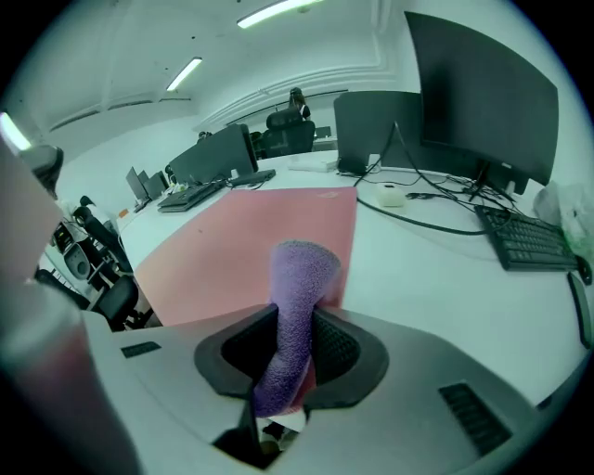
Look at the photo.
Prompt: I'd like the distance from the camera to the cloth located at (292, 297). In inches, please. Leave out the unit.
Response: 3.6

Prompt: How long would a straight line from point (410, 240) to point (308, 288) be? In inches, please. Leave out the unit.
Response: 6.8

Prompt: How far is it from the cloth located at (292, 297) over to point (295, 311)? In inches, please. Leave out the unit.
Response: 0.4

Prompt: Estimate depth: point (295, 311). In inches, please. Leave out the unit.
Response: 3.5

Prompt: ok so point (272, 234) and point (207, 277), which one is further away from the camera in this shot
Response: point (272, 234)

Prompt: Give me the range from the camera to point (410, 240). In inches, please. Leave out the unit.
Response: 6.6

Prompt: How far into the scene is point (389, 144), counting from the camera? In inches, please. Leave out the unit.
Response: 13.4

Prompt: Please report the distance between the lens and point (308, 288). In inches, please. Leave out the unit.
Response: 3.8

